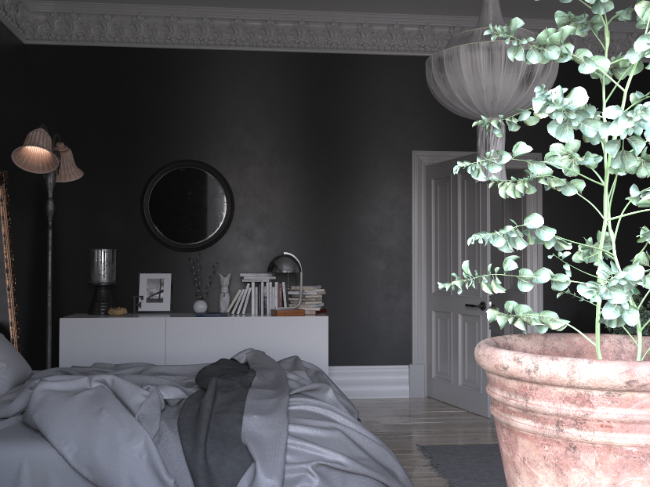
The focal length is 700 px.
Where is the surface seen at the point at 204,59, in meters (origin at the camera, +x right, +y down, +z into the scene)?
(-1.21, -1.85, 6.98)

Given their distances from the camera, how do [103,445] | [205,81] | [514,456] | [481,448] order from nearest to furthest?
[514,456], [103,445], [481,448], [205,81]

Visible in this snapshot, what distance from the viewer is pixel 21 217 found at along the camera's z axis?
673cm

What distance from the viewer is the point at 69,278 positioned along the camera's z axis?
6778 millimetres

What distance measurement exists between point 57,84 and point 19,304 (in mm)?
2191

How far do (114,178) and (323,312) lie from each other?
2450 millimetres

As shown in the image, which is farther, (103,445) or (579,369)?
(103,445)

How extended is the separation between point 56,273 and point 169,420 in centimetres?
402

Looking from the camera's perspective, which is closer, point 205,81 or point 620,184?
point 205,81

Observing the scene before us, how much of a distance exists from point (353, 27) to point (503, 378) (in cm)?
657

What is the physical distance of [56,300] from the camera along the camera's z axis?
22.2 feet

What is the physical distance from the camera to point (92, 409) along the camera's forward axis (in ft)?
10.5

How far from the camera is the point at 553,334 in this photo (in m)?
1.21

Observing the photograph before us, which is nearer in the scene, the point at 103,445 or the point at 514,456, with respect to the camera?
the point at 514,456

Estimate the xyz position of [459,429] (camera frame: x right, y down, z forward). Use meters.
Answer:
(1.11, 1.54, 5.74)

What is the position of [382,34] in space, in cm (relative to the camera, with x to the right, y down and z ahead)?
(59, -215, 714)

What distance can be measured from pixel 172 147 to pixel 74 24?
151 centimetres

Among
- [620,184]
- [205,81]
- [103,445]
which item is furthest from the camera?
[620,184]

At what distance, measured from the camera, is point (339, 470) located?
9.99 ft

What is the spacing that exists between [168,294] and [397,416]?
249cm

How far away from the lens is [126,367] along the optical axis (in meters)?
4.53

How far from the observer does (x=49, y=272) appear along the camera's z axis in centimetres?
535

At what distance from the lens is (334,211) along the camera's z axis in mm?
7086
